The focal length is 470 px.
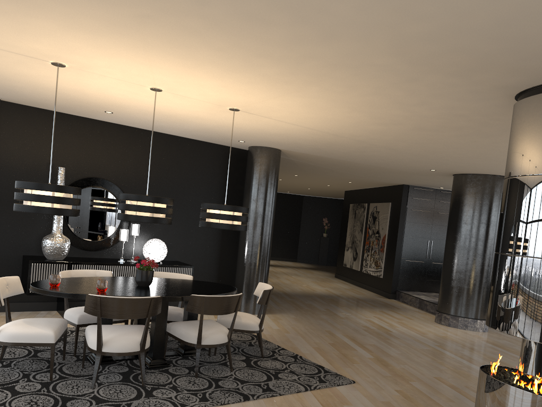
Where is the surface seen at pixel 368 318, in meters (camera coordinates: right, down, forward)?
(1.75, 2.06, 8.25)

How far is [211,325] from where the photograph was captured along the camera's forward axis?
4.65m

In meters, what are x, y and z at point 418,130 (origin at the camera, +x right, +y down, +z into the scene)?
(1.66, -0.81, 5.37)

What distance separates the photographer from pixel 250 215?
25.1 feet

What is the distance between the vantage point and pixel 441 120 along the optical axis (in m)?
4.82

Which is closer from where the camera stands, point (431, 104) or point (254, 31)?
point (254, 31)

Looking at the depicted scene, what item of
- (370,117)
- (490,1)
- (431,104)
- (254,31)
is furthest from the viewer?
(370,117)

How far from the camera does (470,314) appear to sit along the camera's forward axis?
807 centimetres

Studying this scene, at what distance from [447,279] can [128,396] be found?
21.0ft

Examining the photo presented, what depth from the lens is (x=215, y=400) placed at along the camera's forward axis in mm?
3777

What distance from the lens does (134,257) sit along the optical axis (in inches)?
269

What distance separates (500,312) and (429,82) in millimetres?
1845

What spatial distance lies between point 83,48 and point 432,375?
475cm

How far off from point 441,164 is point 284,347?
4038mm

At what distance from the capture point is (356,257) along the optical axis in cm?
1311

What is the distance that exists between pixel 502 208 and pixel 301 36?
2066 mm

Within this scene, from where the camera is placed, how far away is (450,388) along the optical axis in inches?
188

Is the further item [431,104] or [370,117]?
[370,117]

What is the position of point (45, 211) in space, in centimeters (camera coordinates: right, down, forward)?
(-190, 7, 397)

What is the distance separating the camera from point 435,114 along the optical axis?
4.62 metres

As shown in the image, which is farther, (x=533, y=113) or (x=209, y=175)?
(x=209, y=175)

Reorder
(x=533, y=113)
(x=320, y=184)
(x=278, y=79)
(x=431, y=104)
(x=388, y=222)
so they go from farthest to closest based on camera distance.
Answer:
1. (x=320, y=184)
2. (x=388, y=222)
3. (x=431, y=104)
4. (x=278, y=79)
5. (x=533, y=113)

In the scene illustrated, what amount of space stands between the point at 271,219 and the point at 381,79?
4.23 m
